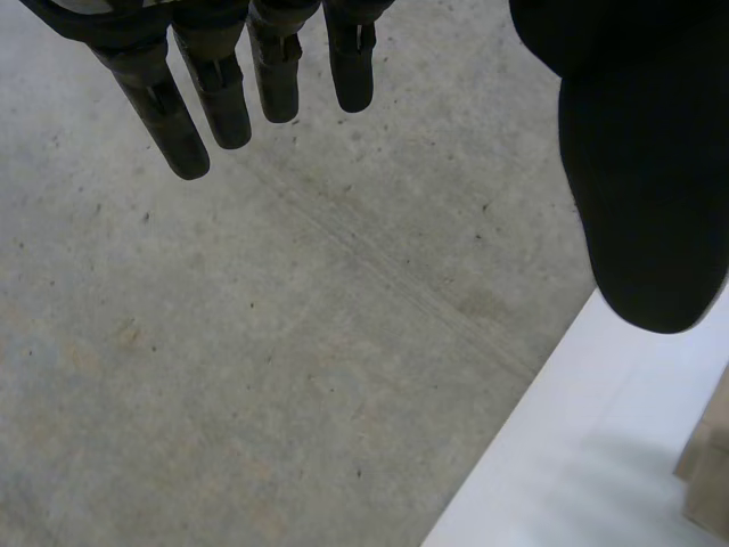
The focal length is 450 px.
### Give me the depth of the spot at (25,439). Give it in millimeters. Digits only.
496

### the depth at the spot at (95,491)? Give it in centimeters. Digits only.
49.0

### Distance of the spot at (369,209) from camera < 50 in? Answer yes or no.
Yes.

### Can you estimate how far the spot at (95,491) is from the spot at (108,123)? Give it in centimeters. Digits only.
43.9

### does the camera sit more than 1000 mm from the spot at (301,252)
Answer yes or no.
No.

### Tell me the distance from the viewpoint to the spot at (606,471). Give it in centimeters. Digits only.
29.8

